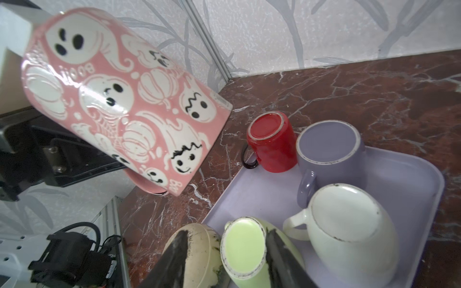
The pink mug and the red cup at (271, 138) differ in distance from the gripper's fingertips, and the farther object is the red cup.
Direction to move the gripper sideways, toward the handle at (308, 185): right.
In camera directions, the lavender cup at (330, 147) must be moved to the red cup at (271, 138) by 57 mm left, 13 mm up and 70 mm forward.
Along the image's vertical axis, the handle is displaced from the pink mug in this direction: down.
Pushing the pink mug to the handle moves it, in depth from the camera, farther
